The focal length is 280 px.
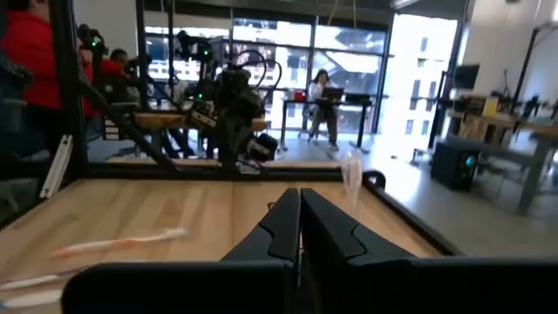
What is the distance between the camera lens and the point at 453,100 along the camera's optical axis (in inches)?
139.01

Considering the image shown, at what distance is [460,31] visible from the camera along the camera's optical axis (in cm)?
463.9

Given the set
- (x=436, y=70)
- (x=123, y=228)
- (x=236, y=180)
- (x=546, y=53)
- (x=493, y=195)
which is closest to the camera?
(x=123, y=228)

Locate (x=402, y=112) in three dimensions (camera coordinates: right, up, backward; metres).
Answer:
(2.182, 0.734, -4.922)

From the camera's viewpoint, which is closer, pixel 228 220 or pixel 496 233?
pixel 228 220

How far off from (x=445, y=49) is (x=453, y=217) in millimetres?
3545

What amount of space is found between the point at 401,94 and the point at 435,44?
38.41 inches

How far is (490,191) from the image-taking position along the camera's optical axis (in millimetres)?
3002

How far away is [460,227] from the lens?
2.232 metres

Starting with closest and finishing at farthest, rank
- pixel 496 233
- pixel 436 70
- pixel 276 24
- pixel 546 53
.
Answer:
pixel 496 233 < pixel 546 53 < pixel 276 24 < pixel 436 70

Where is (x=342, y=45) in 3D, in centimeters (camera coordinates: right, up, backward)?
(104.5, 174.4, -454.6)

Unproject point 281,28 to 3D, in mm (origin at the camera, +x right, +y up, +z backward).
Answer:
(60, 1936, -4346)

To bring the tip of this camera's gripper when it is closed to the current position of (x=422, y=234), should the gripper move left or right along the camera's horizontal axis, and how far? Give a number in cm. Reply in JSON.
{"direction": "right", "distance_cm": 26.2}

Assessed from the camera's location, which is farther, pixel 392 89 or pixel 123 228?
pixel 392 89

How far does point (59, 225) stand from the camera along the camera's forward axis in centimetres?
47.9

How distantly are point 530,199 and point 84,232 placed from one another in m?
3.389

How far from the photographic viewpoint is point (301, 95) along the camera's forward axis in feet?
14.230

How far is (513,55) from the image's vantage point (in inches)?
181.98

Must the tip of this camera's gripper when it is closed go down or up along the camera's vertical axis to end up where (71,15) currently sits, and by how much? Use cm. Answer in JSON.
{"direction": "up", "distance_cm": 31.5}

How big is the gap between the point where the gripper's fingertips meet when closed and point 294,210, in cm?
2.6

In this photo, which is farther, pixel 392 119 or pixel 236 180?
pixel 392 119

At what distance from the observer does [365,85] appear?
473.7 cm

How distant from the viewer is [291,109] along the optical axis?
446.4 centimetres

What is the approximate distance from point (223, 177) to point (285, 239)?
0.683 meters

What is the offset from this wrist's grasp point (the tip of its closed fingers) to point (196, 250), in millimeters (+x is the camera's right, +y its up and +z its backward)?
(-137, -133, -333)

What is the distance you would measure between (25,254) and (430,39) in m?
5.550

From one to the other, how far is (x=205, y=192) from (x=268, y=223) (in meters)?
0.614
